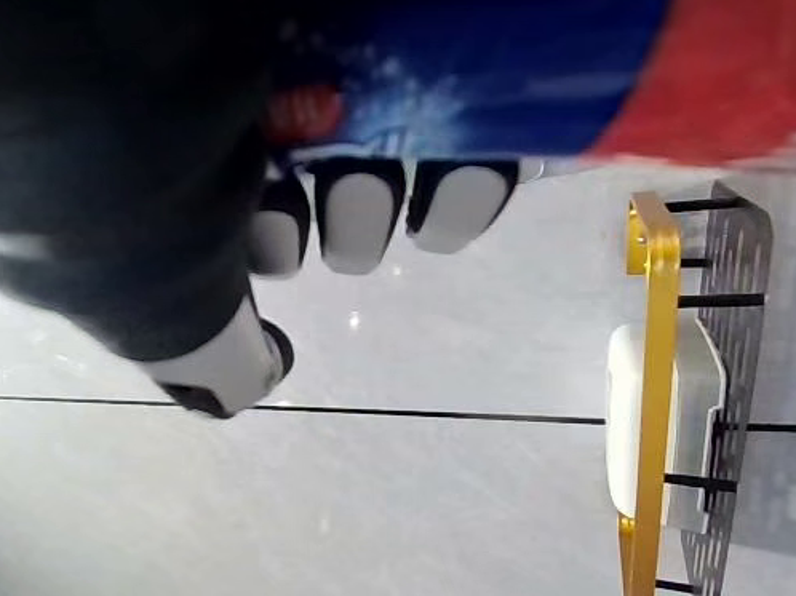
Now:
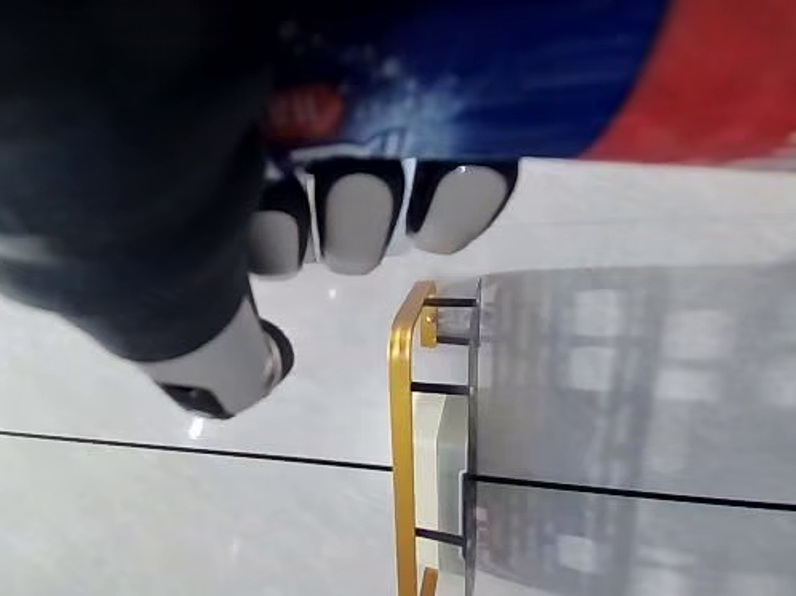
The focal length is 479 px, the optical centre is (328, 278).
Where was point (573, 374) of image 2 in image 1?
out of view
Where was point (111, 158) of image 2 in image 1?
on the gripper
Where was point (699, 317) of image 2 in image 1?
out of view
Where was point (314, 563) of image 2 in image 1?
[476, 526]
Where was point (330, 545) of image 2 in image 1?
[496, 507]
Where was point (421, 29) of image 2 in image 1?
on the gripper
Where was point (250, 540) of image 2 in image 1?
[403, 503]
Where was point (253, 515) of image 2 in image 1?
[406, 476]
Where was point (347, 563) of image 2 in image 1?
[516, 526]
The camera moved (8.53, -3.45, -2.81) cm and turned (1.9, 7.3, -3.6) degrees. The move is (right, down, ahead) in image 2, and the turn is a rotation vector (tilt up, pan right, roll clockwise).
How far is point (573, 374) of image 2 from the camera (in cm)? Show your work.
In image 1: out of view, so can't triangulate
Depth by eye ≈ 35.8 cm
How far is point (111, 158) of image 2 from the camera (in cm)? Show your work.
In image 1: it moves with the camera, so can't triangulate
Depth by eye ≈ 4.9 cm
